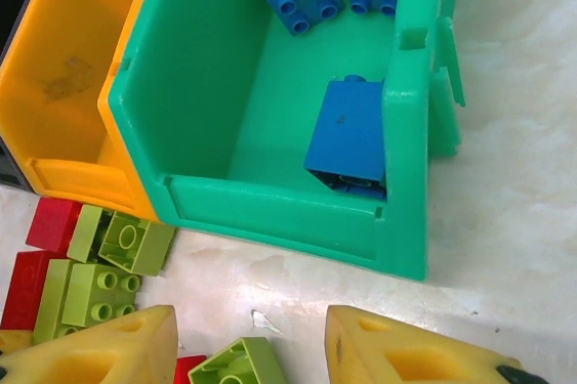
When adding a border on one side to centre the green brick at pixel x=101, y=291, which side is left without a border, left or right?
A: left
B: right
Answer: B
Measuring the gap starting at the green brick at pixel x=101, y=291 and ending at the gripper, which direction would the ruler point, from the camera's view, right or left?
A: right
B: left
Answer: A
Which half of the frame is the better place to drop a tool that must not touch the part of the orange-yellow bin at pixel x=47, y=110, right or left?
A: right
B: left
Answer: A
